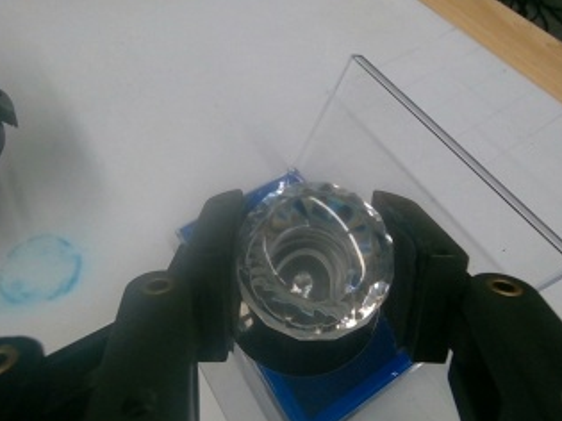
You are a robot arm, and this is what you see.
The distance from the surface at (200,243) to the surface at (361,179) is 8in.
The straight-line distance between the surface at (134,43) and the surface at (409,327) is 13in.
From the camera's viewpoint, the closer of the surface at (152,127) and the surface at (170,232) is the surface at (170,232).
